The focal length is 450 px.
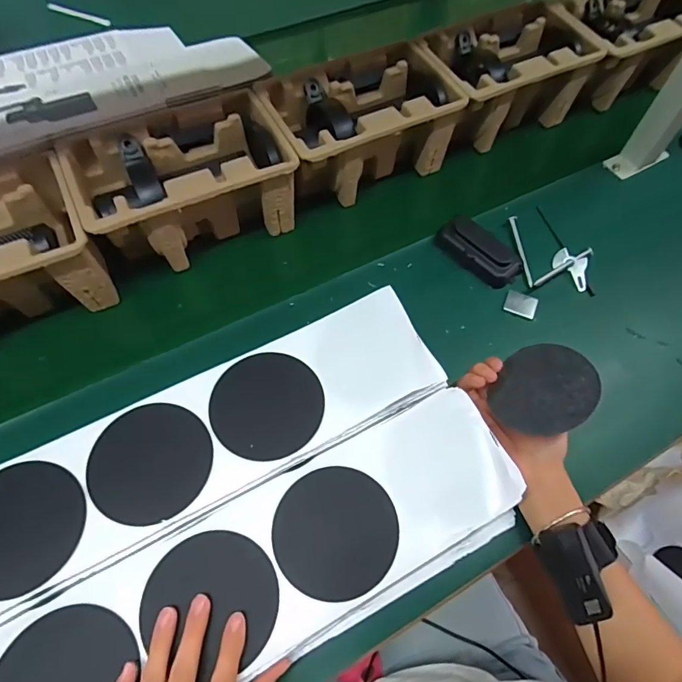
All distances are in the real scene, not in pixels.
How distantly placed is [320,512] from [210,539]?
0.083 meters

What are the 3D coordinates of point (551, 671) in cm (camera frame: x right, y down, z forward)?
(23.9, 37.4, 48.3)

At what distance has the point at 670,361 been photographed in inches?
18.85

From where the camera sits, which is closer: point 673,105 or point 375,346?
point 375,346

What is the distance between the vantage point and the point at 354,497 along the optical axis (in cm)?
35.4

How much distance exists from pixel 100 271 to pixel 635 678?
0.614m

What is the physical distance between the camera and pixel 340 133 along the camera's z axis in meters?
0.545

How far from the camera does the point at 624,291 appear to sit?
537 millimetres

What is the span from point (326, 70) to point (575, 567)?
61.1 centimetres

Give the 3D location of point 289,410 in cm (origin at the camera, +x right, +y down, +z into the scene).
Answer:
(-4.3, 5.9, 38.2)

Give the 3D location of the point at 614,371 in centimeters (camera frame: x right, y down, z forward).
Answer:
(30.8, 3.5, 49.1)

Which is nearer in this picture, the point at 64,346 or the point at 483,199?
the point at 64,346

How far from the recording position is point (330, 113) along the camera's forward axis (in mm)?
542

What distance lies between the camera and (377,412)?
1.248 feet

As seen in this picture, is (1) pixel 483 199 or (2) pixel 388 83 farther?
(1) pixel 483 199

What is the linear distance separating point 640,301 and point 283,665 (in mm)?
541

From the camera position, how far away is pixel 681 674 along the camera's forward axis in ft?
1.060

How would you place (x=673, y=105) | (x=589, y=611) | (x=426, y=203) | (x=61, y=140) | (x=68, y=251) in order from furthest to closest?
(x=426, y=203) → (x=673, y=105) → (x=61, y=140) → (x=68, y=251) → (x=589, y=611)

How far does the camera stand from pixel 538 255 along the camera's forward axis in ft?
1.819

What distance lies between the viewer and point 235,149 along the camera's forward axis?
0.549 meters

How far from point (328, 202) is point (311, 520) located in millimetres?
420

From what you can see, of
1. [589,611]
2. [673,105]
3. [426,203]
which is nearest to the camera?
[589,611]

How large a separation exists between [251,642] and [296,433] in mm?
150
